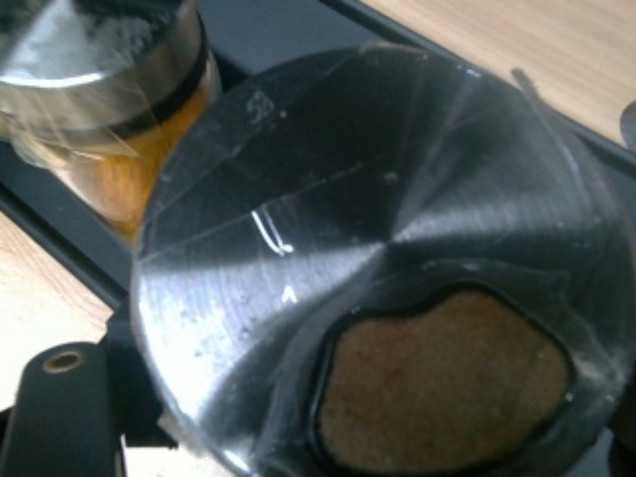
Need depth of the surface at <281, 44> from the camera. 25.2cm.
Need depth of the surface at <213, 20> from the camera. 25.5cm.
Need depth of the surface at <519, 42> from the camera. 28.2cm.
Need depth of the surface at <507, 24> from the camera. 28.7cm.
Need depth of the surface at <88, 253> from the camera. 18.3cm.
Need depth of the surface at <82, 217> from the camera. 18.8cm.
